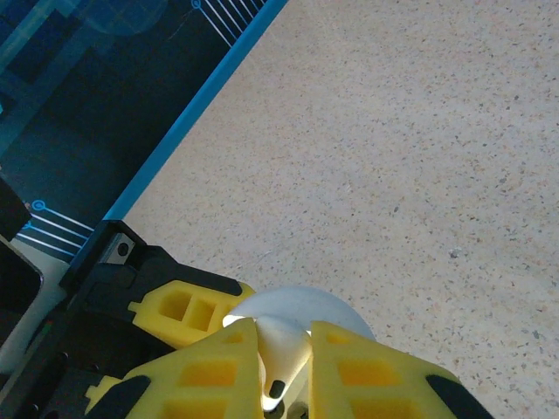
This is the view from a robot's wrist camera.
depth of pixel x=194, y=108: 62.3 cm
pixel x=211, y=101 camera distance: 59.9 cm
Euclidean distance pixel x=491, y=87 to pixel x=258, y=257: 27.9 cm
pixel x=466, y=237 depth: 26.6 cm
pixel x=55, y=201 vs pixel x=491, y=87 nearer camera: pixel x=491, y=87
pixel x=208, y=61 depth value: 64.2 cm
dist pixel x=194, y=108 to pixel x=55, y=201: 28.2 cm
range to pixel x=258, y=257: 36.8 cm
